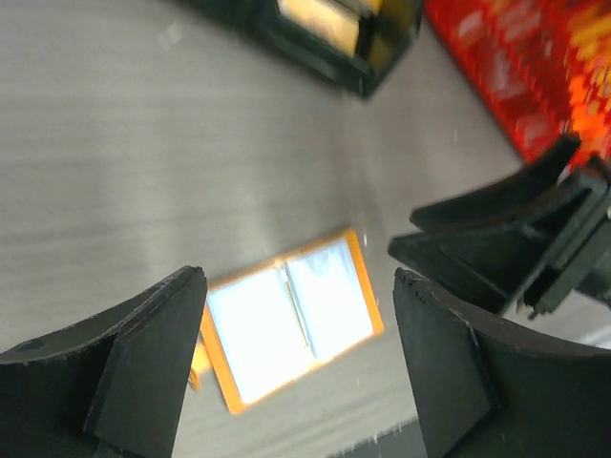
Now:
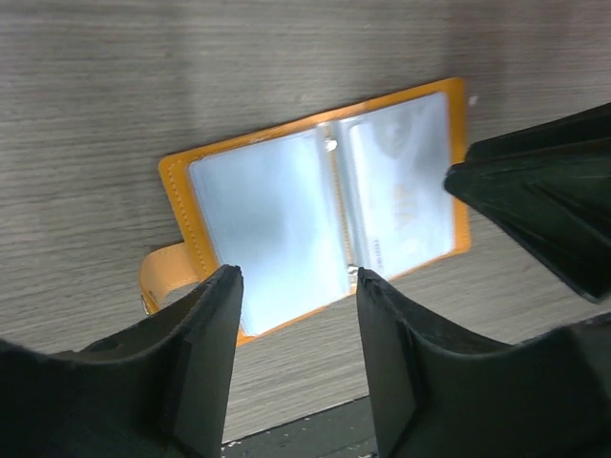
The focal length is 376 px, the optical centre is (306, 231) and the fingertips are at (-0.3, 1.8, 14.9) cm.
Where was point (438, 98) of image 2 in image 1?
[342, 241]
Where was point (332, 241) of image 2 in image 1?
[294, 331]
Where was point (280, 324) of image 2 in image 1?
[264, 393]
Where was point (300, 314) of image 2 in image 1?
[277, 384]
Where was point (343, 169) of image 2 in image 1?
[293, 288]
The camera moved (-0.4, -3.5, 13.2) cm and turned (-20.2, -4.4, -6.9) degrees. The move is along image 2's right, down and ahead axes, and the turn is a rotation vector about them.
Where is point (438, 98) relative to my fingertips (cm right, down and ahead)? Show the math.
Match in image 1: (342, 241)
Lens distortion: small
Corrected for the turn = (342, 241) rotated by (20.2, 4.4, 6.9) degrees = (381, 110)
Parallax in x = 381 - 438 = -57 px
Pixels from centre = 381 - 306 = 75 px
Depth = (focal length * move right - pixels from centre * move ahead) / parallax = (376 * (-0.4) - 75 * 13.2) / (-57) = (-150.4 - 990) / (-57) = -1140.4 / (-57) = 20.0 cm
Right of the camera = (x - centre x) * depth / focal length = (438 - 306) * 20.0 / 376 = 7.0 cm
Down from the camera = (y - centre y) * depth / focal length = (98 - 231) * 20.0 / 376 = -7.1 cm
Offset = (right, down, depth) - fingertips = (7.0, -7.1, 20.0) - (-0.3, 1.8, 14.9) = (7.3, -8.9, 5.1) cm
If I closed now, would that point be between the fingertips? no
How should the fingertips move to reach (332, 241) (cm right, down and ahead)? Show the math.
Match in image 1: (294, 331)
Lens distortion: small
Corrected for the turn = (294, 331) rotated by (20.2, 4.4, 6.9) degrees = (319, 196)
Parallax in y = 196 - 241 = -45 px
Pixels from centre = 196 - 231 = -35 px
Depth = (focal length * move down - pixels from centre * move ahead) / parallax = (376 * (-3.5) - (-35) * 13.2) / (-45) = (-1316 - (-462)) / (-45) = -854 / (-45) = 19.0 cm
Right of the camera = (x - centre x) * depth / focal length = (332 - 306) * 19.0 / 376 = 1.3 cm
Down from the camera = (y - centre y) * depth / focal length = (241 - 231) * 19.0 / 376 = 0.5 cm
Offset = (right, down, depth) - fingertips = (1.3, 0.5, 19.0) - (-0.3, 1.8, 14.9) = (1.6, -1.3, 4.1) cm
If I closed now, would that point be between the fingertips? no
